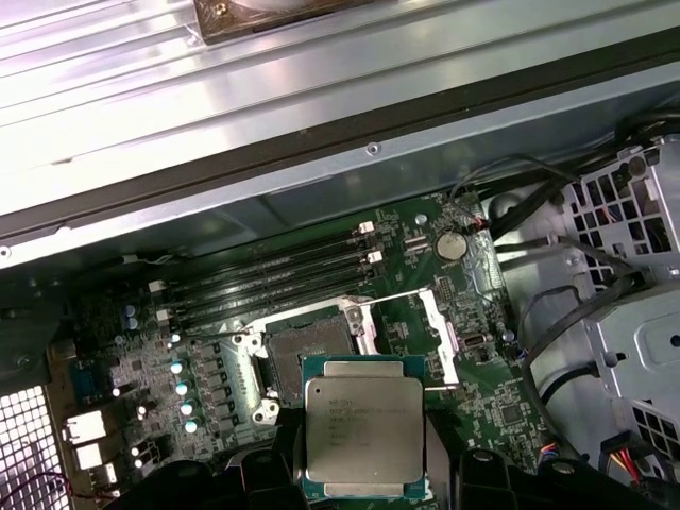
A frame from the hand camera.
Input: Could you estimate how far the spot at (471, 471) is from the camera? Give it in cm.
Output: Approx. 9.9 cm
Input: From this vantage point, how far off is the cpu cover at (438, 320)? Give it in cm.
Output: Approx. 24.5 cm
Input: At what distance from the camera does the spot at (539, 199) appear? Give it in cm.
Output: Approx. 30.3 cm
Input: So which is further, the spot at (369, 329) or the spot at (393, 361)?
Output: The spot at (369, 329)
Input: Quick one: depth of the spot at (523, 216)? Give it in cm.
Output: Approx. 30.5 cm
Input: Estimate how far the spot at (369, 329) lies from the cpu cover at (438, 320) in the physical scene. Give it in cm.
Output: Approx. 5.6 cm
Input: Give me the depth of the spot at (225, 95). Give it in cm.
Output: Approx. 32.7 cm
